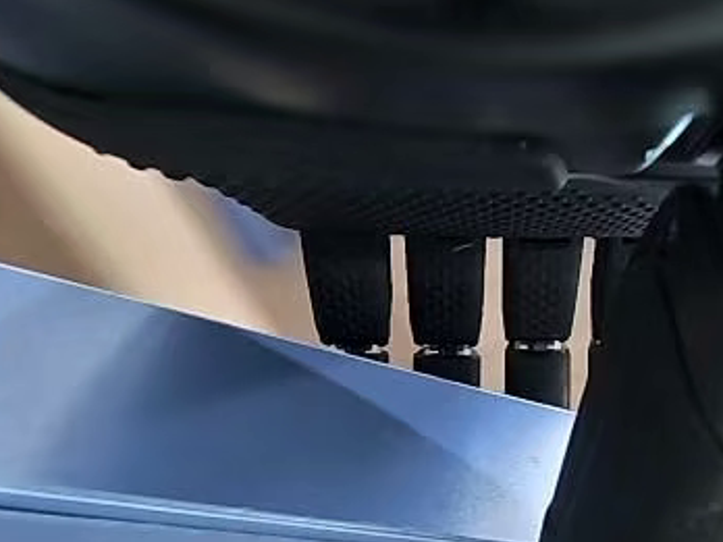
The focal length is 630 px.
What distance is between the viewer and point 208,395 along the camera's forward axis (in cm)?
10.8

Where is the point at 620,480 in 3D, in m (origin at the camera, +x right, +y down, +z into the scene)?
(0.030, 0.025, 0.068)

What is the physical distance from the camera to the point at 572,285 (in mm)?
141

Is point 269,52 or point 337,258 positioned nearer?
point 269,52

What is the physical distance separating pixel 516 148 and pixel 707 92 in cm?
1.8

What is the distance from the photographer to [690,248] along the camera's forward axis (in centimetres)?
6.0

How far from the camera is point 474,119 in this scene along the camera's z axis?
0.059 meters

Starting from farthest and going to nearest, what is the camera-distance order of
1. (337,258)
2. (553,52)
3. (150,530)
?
(337,258) > (150,530) > (553,52)

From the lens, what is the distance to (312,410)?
0.111 m

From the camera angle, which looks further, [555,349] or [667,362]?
[555,349]

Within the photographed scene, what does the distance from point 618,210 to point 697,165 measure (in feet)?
0.121

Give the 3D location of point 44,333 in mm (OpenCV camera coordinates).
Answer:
(-47, 10, 109)

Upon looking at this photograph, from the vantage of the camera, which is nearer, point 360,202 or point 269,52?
point 269,52

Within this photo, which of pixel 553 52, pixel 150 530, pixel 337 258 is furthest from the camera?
pixel 337 258

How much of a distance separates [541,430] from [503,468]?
16mm

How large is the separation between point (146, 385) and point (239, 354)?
0.053ft

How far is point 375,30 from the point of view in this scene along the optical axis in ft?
0.178

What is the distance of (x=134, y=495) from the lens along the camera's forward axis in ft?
0.296

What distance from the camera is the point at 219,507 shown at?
0.092m

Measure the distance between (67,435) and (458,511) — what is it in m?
0.058

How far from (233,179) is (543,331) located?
0.310 feet

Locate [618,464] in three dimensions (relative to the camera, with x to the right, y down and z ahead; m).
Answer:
(0.030, 0.023, 0.069)

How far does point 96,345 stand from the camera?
110mm
